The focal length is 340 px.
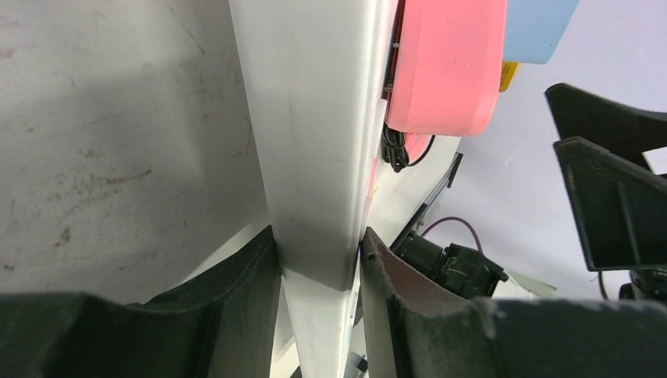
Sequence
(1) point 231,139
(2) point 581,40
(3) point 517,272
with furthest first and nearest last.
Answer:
(3) point 517,272, (2) point 581,40, (1) point 231,139

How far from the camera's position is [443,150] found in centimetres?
53.3

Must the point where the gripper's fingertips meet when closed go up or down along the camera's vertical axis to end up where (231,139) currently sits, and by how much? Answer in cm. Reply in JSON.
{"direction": "up", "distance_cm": 3.6}

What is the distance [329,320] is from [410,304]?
103mm

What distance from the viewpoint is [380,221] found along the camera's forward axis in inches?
14.97

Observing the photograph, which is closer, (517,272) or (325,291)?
(325,291)

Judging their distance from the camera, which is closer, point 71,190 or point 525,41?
point 71,190

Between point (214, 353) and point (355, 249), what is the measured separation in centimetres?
6.4

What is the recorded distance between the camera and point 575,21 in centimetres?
53.8

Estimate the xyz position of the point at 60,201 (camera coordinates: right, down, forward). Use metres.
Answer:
(-0.065, 0.002, 0.080)

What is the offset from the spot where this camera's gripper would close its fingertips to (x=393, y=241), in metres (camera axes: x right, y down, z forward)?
(0.102, 0.058, 0.380)

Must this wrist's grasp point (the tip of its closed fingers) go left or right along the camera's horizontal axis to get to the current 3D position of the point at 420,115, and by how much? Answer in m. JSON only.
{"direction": "right", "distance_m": 0.032}

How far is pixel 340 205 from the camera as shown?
3.85 inches

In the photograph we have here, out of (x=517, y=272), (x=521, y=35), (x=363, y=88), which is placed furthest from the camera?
(x=517, y=272)

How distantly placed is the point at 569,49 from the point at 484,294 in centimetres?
42.9

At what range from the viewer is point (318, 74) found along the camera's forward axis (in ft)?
0.227

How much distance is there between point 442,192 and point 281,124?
72.5 centimetres

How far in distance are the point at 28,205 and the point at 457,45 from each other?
114 mm

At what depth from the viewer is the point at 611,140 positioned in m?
0.262

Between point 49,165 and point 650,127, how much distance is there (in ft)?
1.150

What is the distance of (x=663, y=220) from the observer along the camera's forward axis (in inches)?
7.31

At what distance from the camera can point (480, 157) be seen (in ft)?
2.408

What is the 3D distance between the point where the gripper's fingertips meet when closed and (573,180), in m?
0.155

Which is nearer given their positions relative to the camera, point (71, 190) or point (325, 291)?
point (71, 190)

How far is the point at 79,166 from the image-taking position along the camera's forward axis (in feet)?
0.264

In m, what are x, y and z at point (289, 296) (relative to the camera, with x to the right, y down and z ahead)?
(-0.019, 0.046, 0.152)

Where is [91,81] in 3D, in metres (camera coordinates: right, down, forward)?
(-0.053, -0.025, 0.075)
